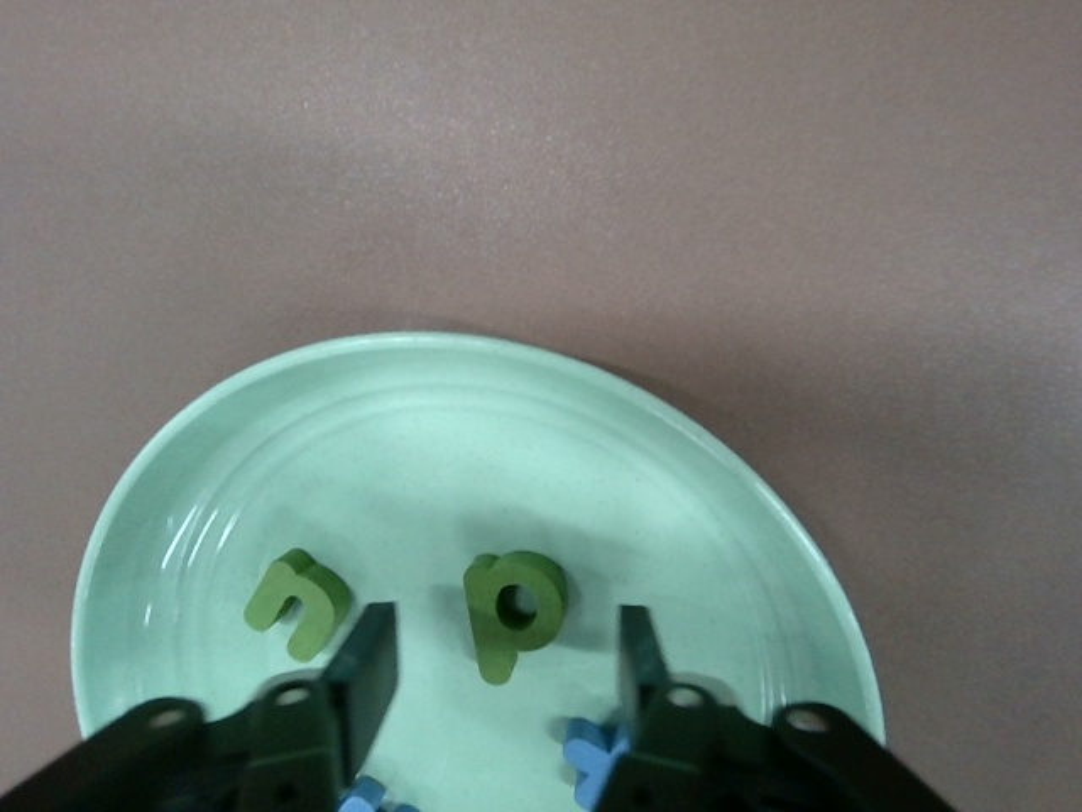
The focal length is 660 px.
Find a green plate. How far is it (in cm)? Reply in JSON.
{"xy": [399, 455], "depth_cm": 16.6}
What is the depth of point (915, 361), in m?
0.147
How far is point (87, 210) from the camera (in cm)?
17.1
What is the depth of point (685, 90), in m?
0.143
